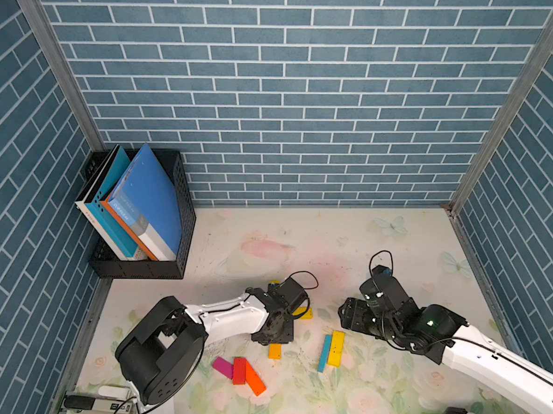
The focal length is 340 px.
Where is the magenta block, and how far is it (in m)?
(219, 365), 0.872 m
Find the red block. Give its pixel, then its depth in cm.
(240, 373), 84.3 cm
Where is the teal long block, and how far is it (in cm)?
(326, 347), 87.7 cm
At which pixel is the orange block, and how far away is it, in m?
(254, 381), 0.851 m
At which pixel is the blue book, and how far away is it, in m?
(147, 194), 0.981 m
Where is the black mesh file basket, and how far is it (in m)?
(104, 260), 1.053 m
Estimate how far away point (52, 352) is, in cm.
85.6
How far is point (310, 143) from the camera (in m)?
1.072
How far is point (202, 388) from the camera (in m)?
0.845
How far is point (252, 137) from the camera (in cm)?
105.7
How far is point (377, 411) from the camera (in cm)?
81.6
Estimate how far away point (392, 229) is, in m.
1.187
